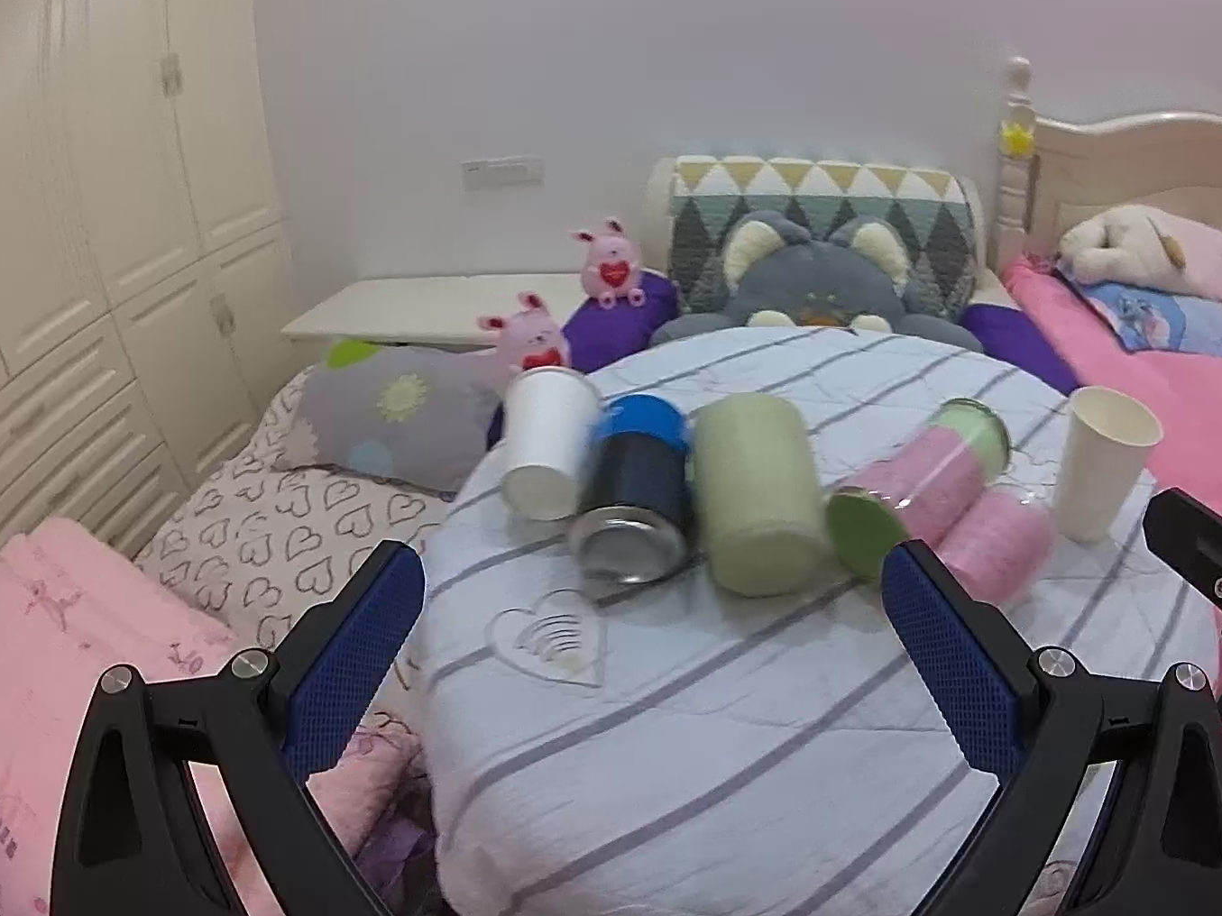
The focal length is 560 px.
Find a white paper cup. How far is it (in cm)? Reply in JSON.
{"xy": [553, 407], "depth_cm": 35.4}
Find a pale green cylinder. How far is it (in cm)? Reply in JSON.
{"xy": [758, 490], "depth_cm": 27.8}
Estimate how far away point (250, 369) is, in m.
1.539
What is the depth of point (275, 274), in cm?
160.2
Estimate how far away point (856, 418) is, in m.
0.427
